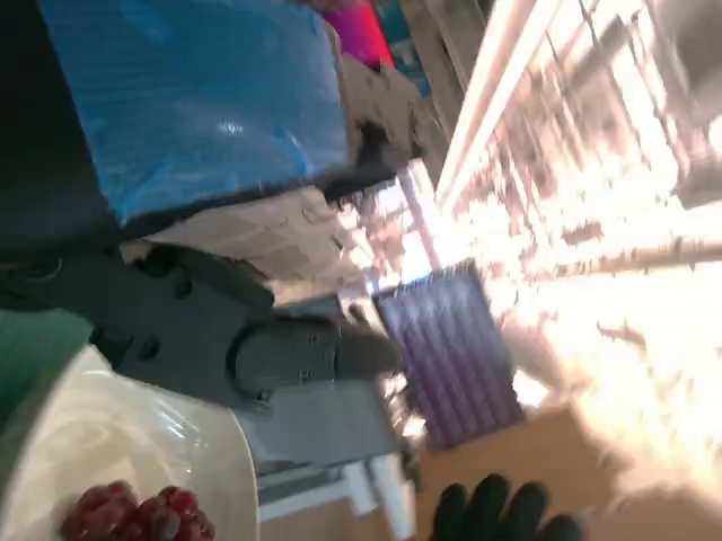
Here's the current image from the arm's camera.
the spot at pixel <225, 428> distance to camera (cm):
40.0
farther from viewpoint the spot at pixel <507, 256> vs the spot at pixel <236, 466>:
spot at pixel <507, 256>
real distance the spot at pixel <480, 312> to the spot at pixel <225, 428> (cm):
114.3
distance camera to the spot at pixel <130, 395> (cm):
33.8
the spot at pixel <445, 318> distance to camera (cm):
142.2
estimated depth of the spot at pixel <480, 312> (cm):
142.3
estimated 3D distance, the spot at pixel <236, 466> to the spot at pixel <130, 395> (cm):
11.9
